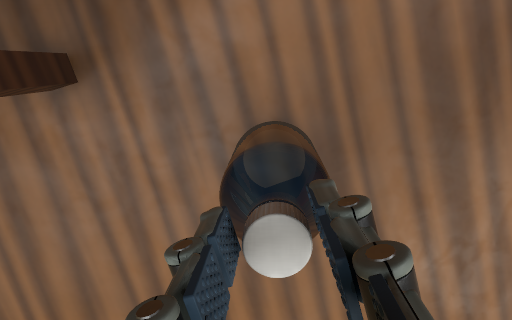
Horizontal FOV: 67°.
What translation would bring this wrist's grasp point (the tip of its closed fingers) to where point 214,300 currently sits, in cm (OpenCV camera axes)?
(-2.1, 1.5, -3.4)

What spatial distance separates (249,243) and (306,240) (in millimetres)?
25

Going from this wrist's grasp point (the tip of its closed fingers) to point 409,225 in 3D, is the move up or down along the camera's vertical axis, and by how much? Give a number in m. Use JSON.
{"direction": "down", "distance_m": 0.024}

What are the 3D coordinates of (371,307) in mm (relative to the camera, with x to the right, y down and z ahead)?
(32, 40, 106)

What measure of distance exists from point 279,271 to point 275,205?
3.0cm

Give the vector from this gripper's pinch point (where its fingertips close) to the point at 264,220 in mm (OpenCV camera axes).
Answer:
(-3, -6, 3)

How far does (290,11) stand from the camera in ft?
0.981

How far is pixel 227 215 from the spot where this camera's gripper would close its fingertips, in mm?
26

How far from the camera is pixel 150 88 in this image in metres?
0.317

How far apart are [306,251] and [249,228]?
28 mm

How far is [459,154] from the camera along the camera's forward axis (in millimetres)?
321

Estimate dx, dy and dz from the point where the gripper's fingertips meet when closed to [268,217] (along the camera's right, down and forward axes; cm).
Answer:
(-0.2, -0.8, 0.3)

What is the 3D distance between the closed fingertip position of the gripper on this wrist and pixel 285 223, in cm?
0.8

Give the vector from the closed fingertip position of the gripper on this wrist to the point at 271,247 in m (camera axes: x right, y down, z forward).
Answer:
(0.000, 0.006, 0.006)

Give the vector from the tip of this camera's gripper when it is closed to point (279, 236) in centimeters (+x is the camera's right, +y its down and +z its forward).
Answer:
(0.3, 0.1, 0.5)

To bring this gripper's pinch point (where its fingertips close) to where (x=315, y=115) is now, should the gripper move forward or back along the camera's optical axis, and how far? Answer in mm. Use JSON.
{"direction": "forward", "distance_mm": 151}

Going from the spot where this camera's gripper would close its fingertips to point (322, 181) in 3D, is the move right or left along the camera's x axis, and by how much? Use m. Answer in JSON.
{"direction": "right", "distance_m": 0.023}

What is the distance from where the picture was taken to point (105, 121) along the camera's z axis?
0.326 m

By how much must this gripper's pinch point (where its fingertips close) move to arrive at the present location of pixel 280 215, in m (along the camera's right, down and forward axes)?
(0.004, -0.009, 0.002)

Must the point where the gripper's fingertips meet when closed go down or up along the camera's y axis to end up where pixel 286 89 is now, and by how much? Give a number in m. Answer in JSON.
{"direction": "up", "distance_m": 0.090}
